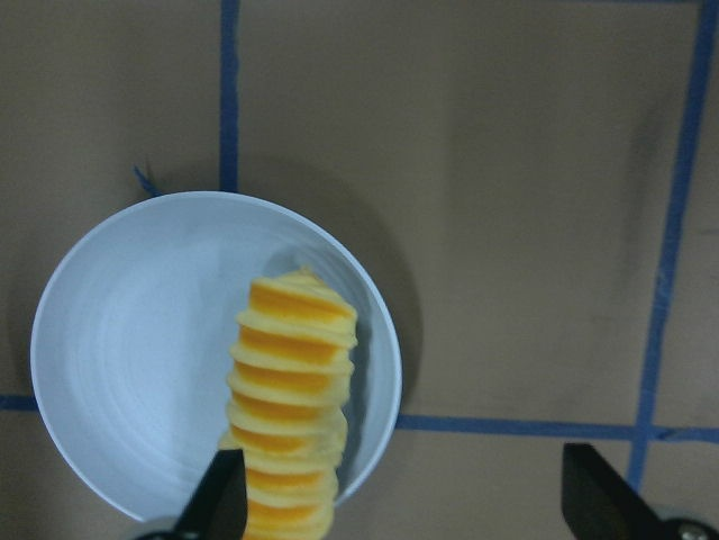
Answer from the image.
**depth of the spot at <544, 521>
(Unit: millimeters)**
318

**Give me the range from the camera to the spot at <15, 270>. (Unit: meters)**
0.30

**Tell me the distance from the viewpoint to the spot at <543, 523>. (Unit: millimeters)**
318

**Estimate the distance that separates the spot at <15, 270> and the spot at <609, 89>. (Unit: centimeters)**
35

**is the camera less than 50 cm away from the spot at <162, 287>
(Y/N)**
Y

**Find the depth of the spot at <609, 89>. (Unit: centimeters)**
27

